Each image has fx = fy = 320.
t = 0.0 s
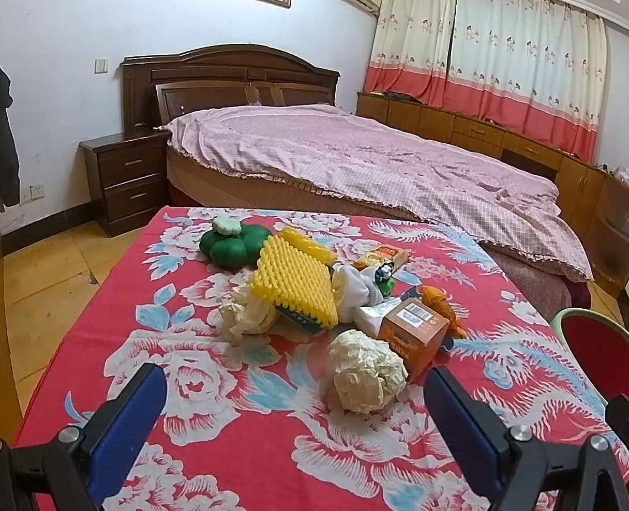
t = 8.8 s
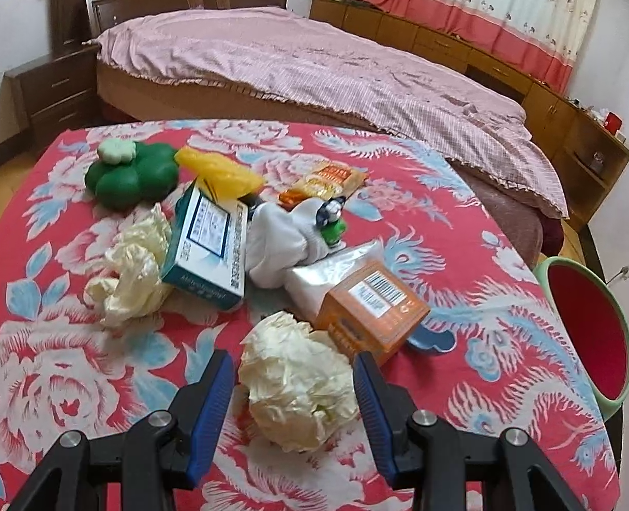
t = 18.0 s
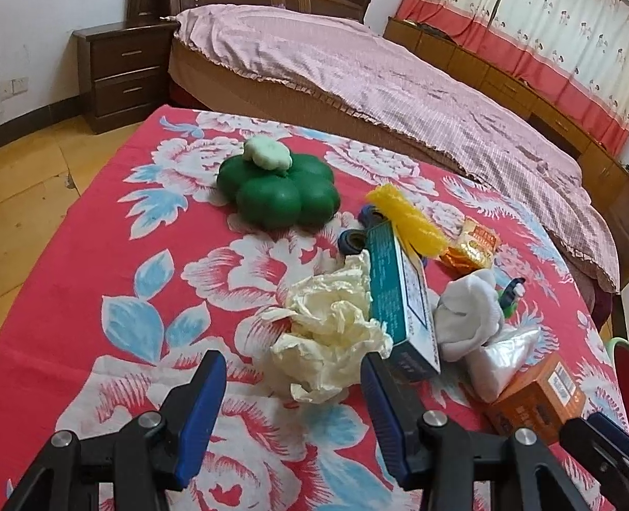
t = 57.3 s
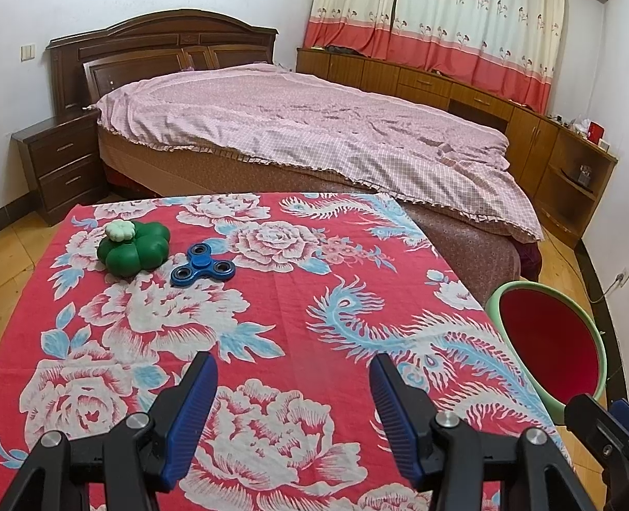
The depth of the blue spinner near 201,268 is 33.4cm.
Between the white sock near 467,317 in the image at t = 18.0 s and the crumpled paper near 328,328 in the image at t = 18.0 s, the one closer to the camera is the crumpled paper.
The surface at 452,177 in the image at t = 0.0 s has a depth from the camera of 121.9cm.
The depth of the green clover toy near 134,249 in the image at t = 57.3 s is 31.6cm.
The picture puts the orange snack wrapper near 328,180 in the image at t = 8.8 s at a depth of 28.3cm.
